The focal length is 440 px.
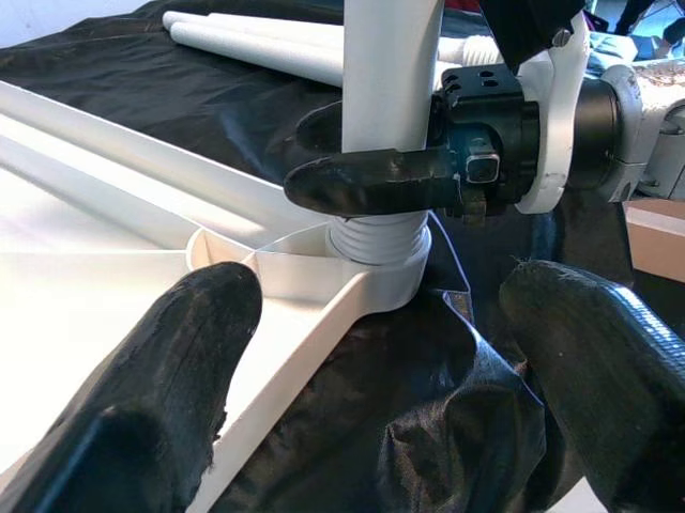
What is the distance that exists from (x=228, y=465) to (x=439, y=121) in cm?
15.9

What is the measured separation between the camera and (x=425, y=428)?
182 millimetres

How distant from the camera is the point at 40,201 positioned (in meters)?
0.282

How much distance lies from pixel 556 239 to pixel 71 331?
0.913 ft

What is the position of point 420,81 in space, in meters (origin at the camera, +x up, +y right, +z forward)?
(0.065, 0.027, 0.163)

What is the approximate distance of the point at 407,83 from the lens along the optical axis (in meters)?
0.162

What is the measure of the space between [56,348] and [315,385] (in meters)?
0.124

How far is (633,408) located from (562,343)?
18 mm

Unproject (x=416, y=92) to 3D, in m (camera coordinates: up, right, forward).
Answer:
(0.062, 0.026, 0.165)

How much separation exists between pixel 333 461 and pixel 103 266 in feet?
0.497

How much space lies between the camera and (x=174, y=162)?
286mm

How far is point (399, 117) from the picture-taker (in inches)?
6.66

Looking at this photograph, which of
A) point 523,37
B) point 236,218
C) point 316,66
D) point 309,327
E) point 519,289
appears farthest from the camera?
point 316,66

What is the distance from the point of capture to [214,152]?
0.353 metres

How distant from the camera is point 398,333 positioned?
8.64 inches

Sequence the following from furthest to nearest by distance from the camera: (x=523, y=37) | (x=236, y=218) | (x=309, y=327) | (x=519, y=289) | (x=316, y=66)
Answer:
(x=316, y=66)
(x=236, y=218)
(x=309, y=327)
(x=523, y=37)
(x=519, y=289)

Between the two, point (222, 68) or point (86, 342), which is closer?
point (86, 342)

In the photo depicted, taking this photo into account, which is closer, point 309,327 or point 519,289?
point 519,289

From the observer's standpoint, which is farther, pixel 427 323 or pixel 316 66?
pixel 316 66

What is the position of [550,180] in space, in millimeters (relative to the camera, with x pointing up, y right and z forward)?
(29, 77, 165)

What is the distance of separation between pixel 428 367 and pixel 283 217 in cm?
12.0

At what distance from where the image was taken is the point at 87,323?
0.703ft

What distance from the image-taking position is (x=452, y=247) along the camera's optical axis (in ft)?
0.863
